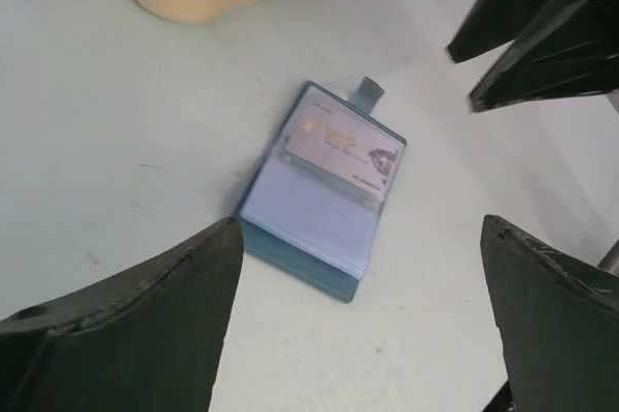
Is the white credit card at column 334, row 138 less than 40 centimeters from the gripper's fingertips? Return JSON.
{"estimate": true}
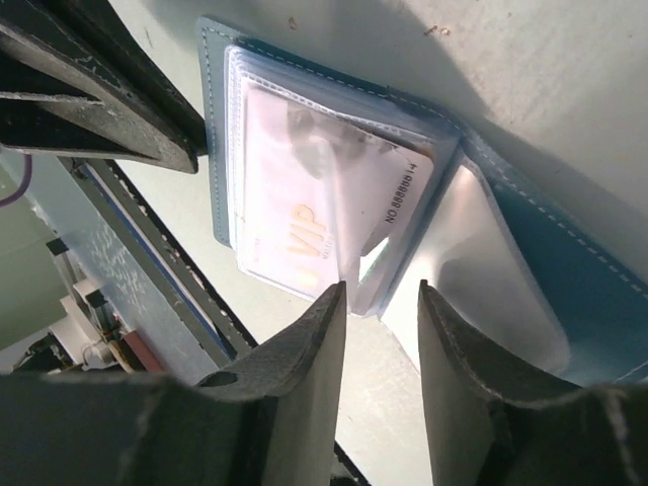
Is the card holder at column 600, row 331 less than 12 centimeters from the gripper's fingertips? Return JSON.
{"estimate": true}
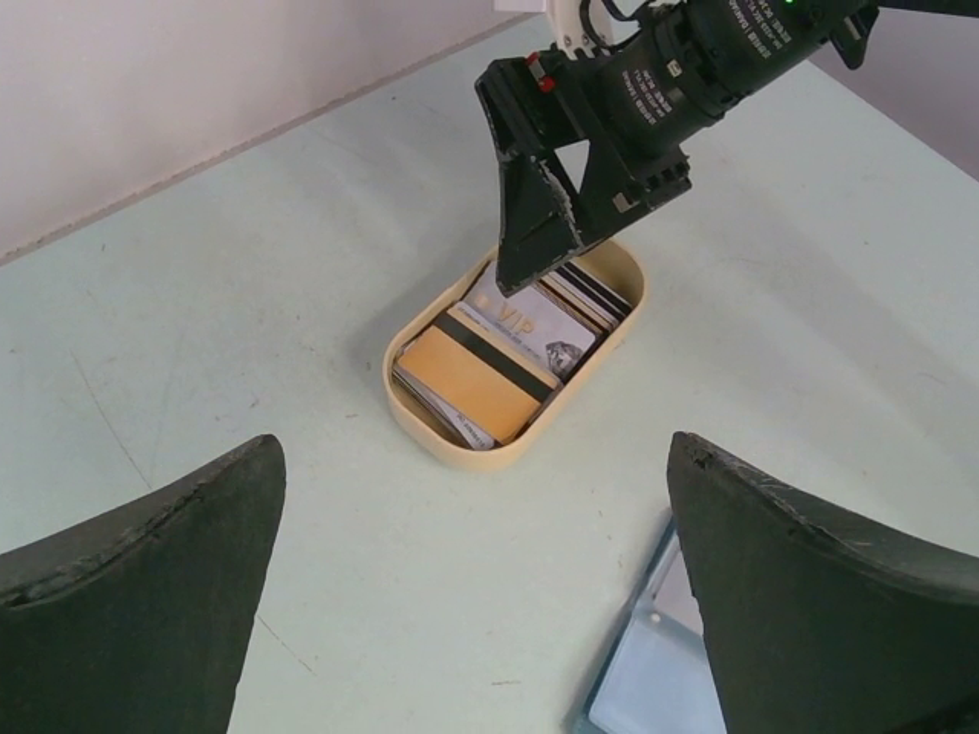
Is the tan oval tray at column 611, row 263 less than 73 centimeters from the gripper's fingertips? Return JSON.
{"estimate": true}
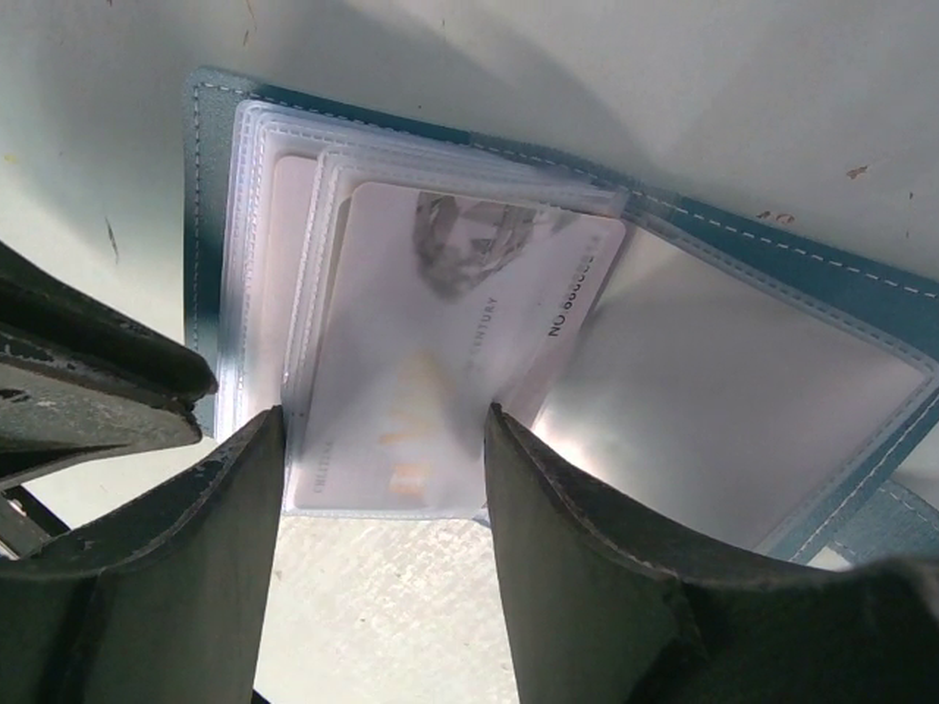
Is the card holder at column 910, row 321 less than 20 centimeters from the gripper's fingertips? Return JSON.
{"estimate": true}
